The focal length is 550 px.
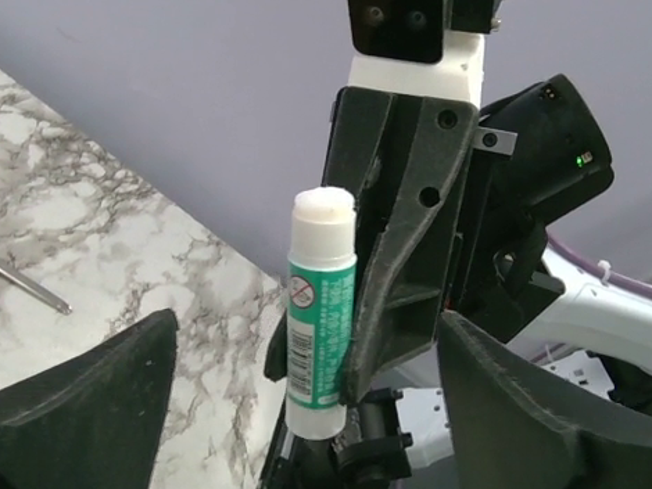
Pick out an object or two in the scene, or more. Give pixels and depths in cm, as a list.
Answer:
- glue stick (319, 312): 15.4 cm

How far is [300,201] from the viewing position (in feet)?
0.488

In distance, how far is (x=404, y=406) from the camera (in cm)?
51.4

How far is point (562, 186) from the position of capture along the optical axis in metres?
0.295

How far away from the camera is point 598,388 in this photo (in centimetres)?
47.2

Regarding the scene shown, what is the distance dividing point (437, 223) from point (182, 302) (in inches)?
18.72

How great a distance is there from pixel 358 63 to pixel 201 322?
458 mm

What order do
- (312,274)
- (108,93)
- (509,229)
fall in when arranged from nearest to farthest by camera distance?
(312,274) → (509,229) → (108,93)

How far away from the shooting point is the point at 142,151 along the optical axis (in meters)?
0.747

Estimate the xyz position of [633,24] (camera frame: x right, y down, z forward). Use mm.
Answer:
(325, -233, 571)

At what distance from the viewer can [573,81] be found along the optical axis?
0.611 meters

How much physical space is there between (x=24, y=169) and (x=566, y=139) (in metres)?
0.562

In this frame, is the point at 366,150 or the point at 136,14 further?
the point at 136,14

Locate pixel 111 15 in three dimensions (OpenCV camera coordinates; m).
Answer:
(-0.259, -0.277, 0.661)

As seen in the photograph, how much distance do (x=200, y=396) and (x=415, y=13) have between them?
1.521 ft

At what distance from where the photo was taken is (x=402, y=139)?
0.226 metres

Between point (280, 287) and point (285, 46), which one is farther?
point (280, 287)

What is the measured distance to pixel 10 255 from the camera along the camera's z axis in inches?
20.72
